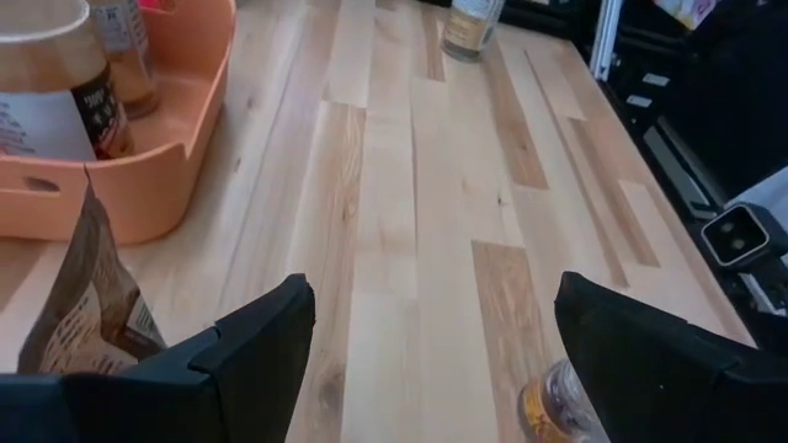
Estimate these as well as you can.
Which way must you shift to be aligned with the orange tray at (117, 185): left or right? Reply in plain English.
Answer:
Left.
What is the depth gap between the gripper fingertips and the orange tray at (117, 185), along the approach direction only? Reply in plain English.
Answer:
About 8.7 cm.
How much up-down offset separates the orange tray at (117, 185) from the TCP's approach line in the tool frame? Reply in plain English.
Answer:
I'd say 0.9 cm up.
